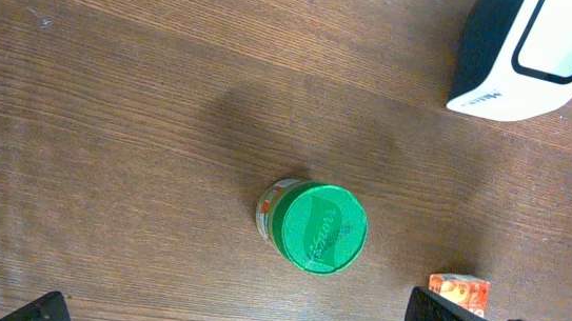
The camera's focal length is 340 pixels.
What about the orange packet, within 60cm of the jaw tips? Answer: Yes
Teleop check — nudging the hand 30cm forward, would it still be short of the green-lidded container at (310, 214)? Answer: No
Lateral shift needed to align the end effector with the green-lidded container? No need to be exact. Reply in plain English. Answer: 5cm to the right or so.
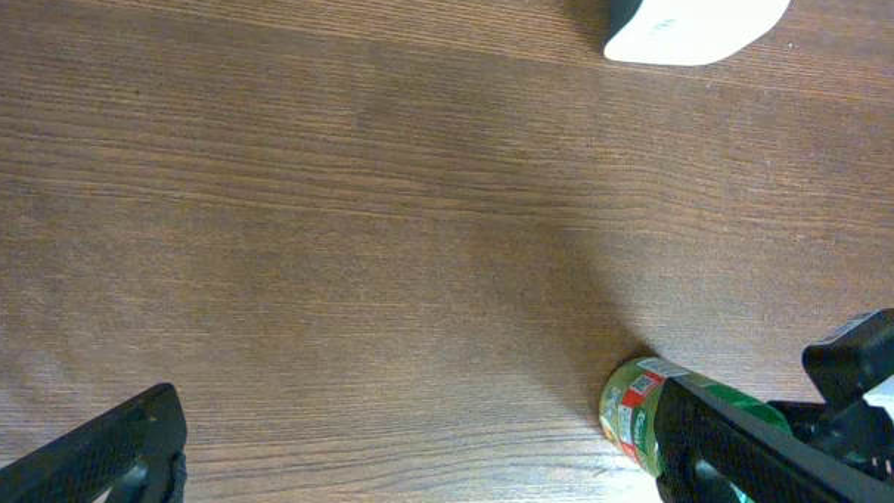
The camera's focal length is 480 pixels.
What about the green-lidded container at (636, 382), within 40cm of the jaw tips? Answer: Yes
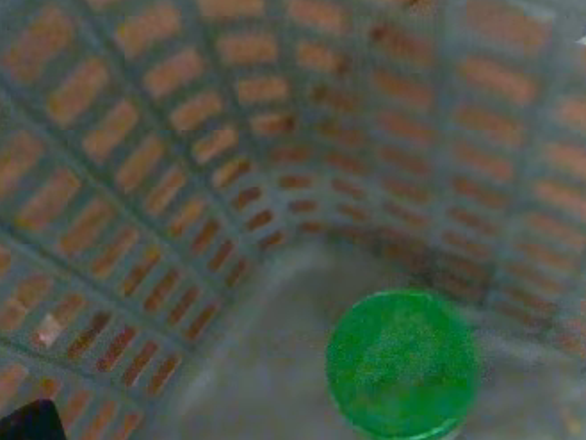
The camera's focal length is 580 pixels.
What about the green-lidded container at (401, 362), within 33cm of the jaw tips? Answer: Yes
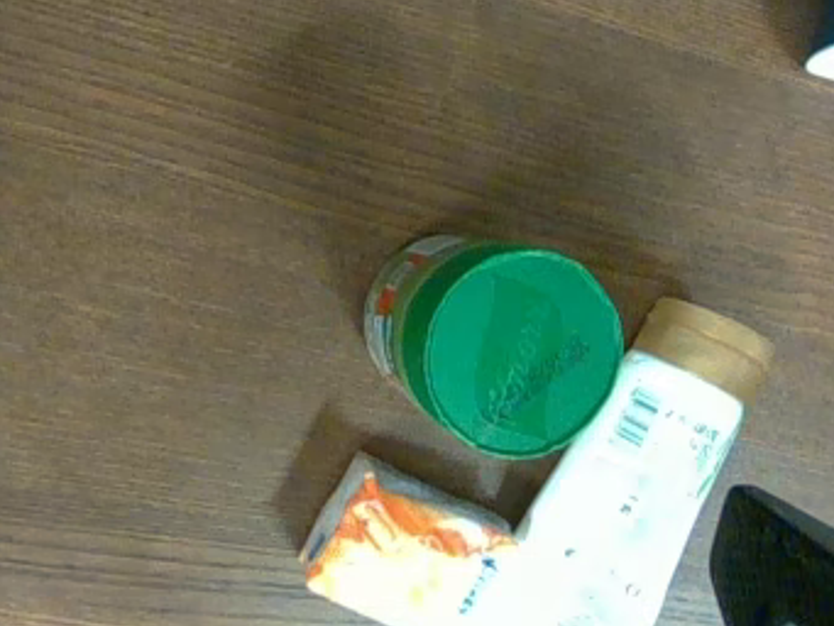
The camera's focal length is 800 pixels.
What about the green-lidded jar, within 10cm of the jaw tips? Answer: No
